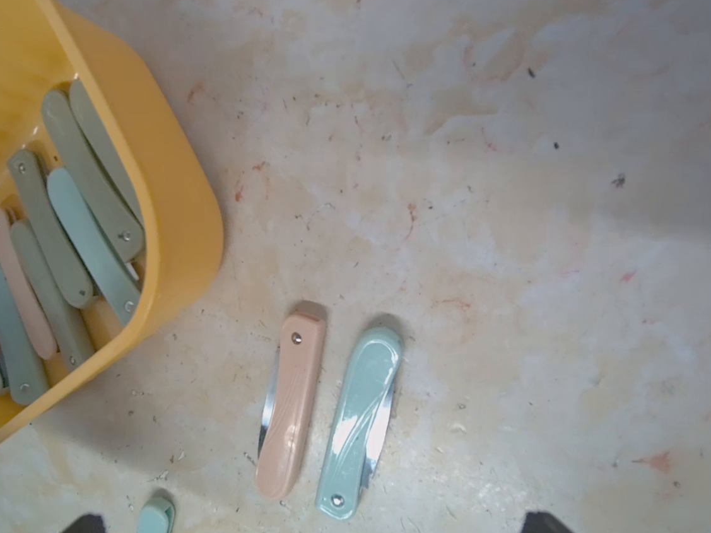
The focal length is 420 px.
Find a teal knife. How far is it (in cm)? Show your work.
Position in the image: (365, 401)
Endpoints: (336, 518), (385, 328)
Apparent size = sqrt((385 - 336)^2 + (518 - 328)^2) = 196 px
True size ≈ 9.8 cm
Depth = focal length * true size / apparent size = 420 * 9.8 / 196 = 21.0 cm
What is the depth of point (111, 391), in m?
0.28
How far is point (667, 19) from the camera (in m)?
0.14
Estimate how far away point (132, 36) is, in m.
0.23
